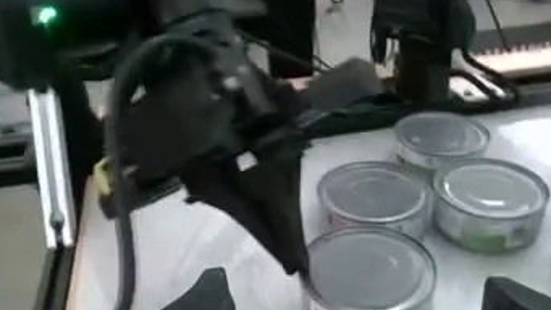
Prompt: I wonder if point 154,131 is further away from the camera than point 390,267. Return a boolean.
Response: False

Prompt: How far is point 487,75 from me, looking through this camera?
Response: About 58.2 centimeters.

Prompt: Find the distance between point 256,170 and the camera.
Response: About 30.0 centimeters.

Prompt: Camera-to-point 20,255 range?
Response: About 41.3 centimeters.

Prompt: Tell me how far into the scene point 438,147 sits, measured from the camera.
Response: About 45.9 centimeters.

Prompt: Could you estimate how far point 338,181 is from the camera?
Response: About 41.9 centimeters.

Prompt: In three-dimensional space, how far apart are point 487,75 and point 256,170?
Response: About 38.9 centimeters.

